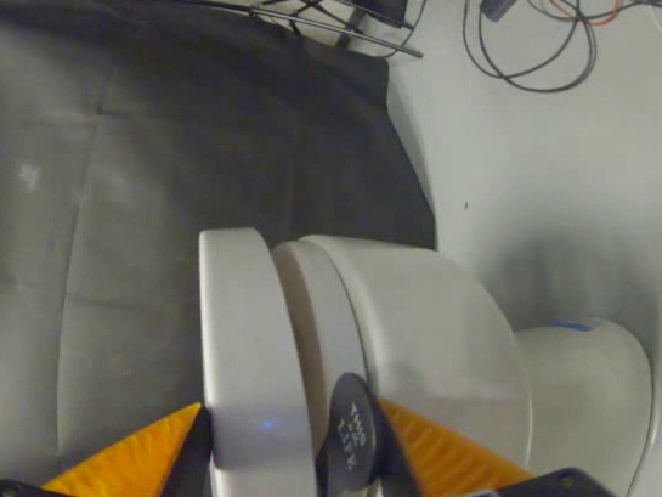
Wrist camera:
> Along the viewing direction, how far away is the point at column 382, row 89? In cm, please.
The depth is 104.6 centimeters.
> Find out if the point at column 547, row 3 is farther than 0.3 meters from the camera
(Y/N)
Y
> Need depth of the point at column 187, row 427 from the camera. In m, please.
The depth is 0.106 meters.
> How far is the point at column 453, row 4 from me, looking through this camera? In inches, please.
Its depth is about 28.6 inches.
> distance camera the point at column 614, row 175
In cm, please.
The camera is 42.0 centimeters from the point at column 614, row 175.
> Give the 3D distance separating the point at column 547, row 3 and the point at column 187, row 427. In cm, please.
I get 76.6 centimeters.
